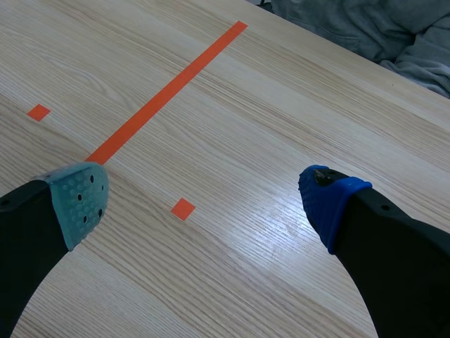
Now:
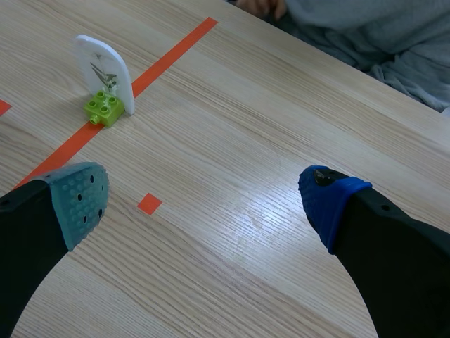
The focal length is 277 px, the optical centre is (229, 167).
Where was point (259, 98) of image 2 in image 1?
[291, 102]
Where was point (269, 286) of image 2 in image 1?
[306, 297]
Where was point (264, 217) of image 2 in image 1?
[298, 224]
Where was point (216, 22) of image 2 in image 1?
[246, 25]
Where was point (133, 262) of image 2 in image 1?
[167, 268]
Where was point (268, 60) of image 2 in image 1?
[300, 63]
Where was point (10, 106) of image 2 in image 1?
[49, 111]
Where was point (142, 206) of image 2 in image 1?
[175, 211]
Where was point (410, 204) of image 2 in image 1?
out of view
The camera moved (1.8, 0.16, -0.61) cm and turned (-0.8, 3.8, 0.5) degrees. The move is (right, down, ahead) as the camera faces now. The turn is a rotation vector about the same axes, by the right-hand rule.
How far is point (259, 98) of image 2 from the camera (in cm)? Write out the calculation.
In image 1: (291, 102)
Lens distortion: small
Without the rotation = (291, 102) rotated by (0.8, -3.8, -0.5) degrees = (272, 98)
Disparity in x = 272 - 259 = 13 px
Pixels from centre = 272 - 229 = 43 px
Depth = (focal length · move right - pixels from centre · move ahead) / disparity = (277 · 1.8 - 43 · (-0.61)) / 13 = (498.6 - (-26.23)) / 13 = 524.83 / 13 = 40.4 cm
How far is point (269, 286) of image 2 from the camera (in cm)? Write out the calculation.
In image 1: (306, 297)
Lens distortion: small
Without the rotation = (306, 297) rotated by (0.8, -3.8, -0.5) degrees = (287, 290)
Disparity in x = 287 - 269 = 18 px
Pixels from centre = 287 - 229 = 58 px
Depth = (focal length · move right - pixels from centre · move ahead) / disparity = (277 · 1.8 - 58 · (-0.61)) / 18 = (498.6 - (-35.38)) / 18 = 533.98 / 18 = 29.7 cm
